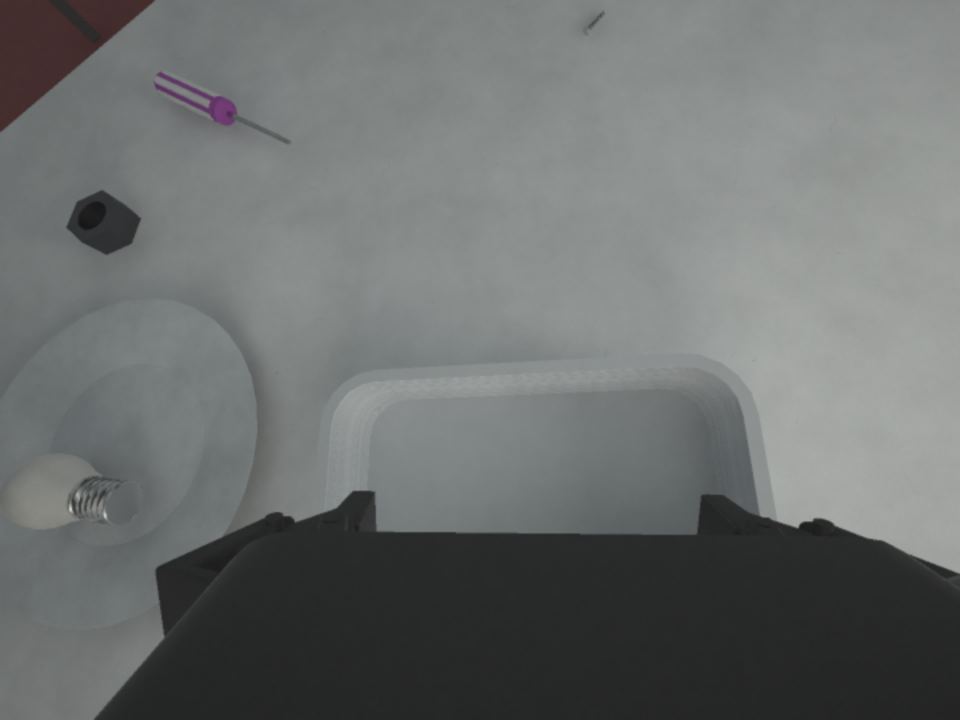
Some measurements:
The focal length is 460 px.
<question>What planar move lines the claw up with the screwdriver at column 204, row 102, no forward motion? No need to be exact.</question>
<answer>Needs 231 millimeters to the left and 202 millimeters up to point at the screwdriver at column 204, row 102.</answer>
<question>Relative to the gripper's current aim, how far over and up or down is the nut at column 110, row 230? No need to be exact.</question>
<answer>291 millimeters to the left and 104 millimeters up, roughly.</answer>
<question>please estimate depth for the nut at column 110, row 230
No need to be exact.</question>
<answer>Looks like 340 millimeters.</answer>
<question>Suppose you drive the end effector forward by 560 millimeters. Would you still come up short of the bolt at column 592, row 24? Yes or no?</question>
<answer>No.</answer>
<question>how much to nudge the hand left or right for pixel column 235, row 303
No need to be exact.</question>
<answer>Should be 191 millimeters to the left.</answer>
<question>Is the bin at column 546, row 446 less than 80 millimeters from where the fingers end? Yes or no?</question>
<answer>No.</answer>
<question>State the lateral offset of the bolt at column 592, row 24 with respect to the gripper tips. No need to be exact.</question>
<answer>Around 64 millimeters to the right.</answer>
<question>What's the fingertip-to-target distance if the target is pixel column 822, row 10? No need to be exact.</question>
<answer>Pixel column 822, row 10 is 391 millimeters away.</answer>
